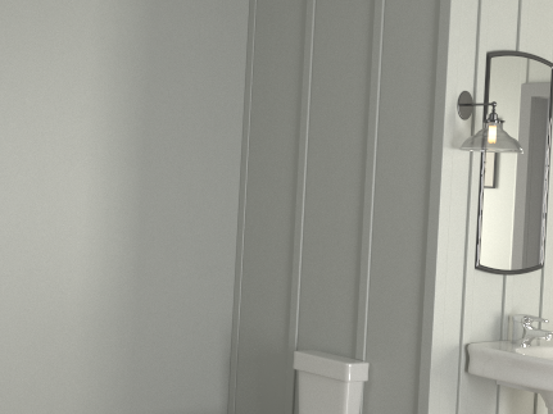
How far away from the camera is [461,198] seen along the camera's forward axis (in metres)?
4.41

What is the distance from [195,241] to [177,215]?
0.15 meters

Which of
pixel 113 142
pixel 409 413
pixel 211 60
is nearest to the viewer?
pixel 409 413

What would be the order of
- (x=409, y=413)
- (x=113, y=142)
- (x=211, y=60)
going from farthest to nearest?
(x=211, y=60) > (x=113, y=142) > (x=409, y=413)

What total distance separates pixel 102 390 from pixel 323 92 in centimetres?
157

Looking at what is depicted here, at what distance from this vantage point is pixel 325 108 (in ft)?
15.8

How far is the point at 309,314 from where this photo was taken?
4.85 m

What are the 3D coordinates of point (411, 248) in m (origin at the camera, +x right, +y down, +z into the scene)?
(0.51, 0.16, 4.44)

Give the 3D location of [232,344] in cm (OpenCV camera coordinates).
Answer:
(-20, 63, 522)

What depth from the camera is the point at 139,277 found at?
16.0ft

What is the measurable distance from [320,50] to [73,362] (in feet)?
5.49

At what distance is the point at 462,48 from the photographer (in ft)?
14.4

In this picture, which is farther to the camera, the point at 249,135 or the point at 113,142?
the point at 249,135

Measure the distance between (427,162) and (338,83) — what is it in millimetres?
597

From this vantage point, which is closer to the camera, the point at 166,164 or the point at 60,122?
the point at 60,122

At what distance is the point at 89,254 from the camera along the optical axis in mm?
4689

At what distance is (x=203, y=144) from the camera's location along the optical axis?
5.06m

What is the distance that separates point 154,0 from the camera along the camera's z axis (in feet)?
15.9

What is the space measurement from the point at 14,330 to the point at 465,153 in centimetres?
190

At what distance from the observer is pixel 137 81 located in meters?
4.80

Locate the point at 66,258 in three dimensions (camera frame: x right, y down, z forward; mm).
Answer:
(-867, 212, 4618)

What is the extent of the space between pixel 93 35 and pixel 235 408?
1.82 meters

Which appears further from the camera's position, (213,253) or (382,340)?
(213,253)
